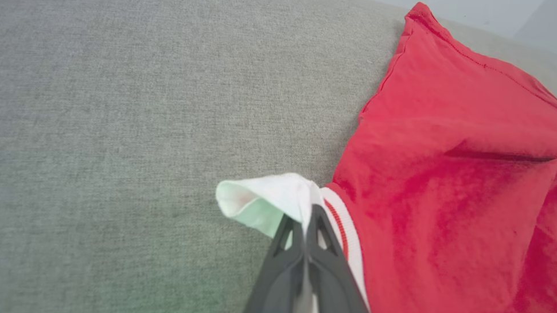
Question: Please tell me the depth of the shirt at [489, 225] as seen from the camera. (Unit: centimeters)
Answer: 15.4cm

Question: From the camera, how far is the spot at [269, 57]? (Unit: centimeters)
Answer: 20.8cm

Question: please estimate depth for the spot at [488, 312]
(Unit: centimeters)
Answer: 12.8cm

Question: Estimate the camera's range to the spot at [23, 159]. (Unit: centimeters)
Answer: 14.1cm

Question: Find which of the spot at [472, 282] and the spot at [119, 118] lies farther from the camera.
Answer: the spot at [119, 118]

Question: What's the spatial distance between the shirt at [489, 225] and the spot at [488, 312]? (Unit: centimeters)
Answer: 5.0cm

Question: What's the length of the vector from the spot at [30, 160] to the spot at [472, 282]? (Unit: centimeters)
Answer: 23.0cm

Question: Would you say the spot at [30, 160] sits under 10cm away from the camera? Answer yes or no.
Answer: no

